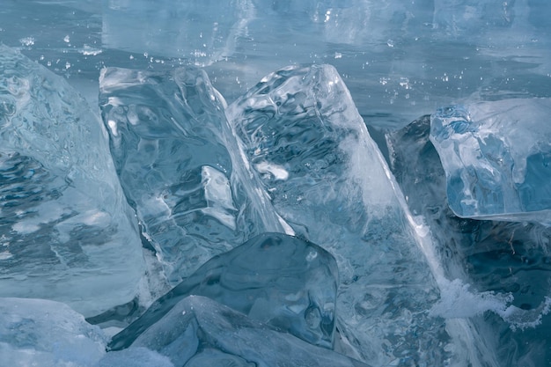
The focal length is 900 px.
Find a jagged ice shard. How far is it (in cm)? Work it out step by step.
Position in the image: (180, 165)
Edge pixels: (135, 70), (221, 252)
Size in the image = √((221 - 135)² + (252 - 70)²) = 201 px
Physical size ≈ 57.7 cm
Depth = focal length × physical size / size in the image = 900 × 57.7 / 201 = 258.4 cm
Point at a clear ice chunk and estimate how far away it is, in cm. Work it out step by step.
Position in the image: (261, 288)
Edge pixels: (113, 337), (337, 281)
Size in the image = √((337 - 113)² + (337 - 281)²) = 231 px
Physical size ≈ 57.2 cm
Depth = focal length × physical size / size in the image = 900 × 57.2 / 231 = 222.9 cm
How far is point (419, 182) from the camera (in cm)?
304.6
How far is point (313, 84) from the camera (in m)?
2.76
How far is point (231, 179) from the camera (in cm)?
262.3
